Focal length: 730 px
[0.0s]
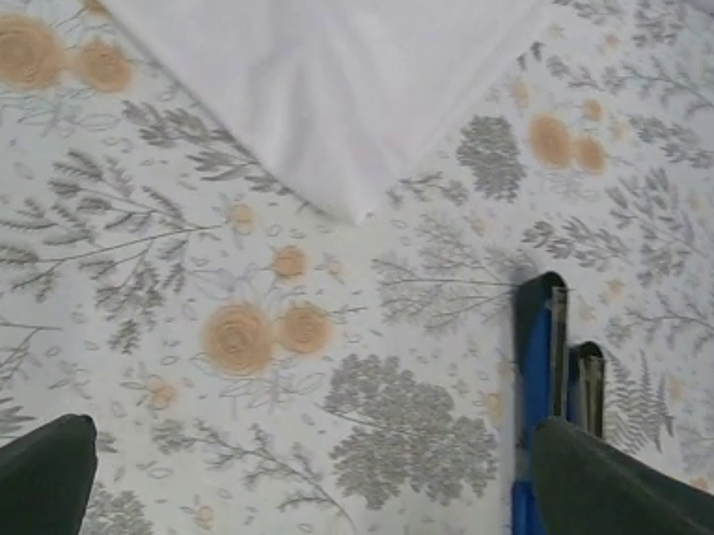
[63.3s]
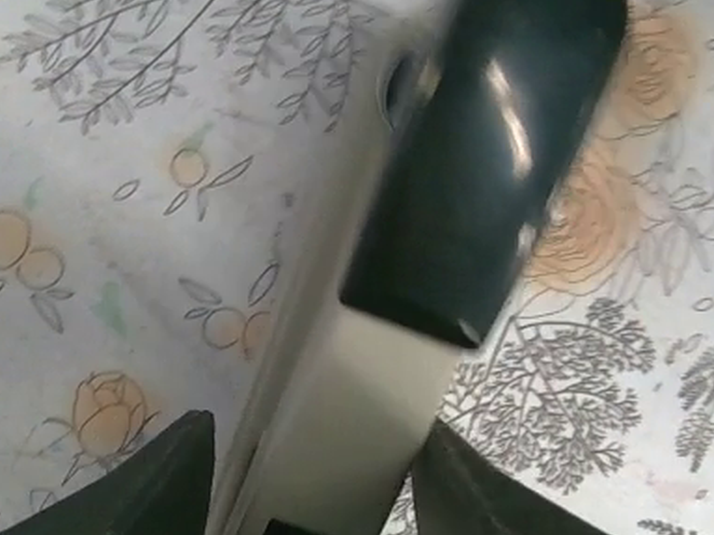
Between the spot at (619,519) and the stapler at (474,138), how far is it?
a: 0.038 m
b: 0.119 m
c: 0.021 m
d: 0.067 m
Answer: b
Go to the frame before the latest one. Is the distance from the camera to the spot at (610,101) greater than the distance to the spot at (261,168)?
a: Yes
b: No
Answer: a
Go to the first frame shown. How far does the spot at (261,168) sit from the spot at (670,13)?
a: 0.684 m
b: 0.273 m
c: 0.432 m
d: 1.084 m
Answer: c
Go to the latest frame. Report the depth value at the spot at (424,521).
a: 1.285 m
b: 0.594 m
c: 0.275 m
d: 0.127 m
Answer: d
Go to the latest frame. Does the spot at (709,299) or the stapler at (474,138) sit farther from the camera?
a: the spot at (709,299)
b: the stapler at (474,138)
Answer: a
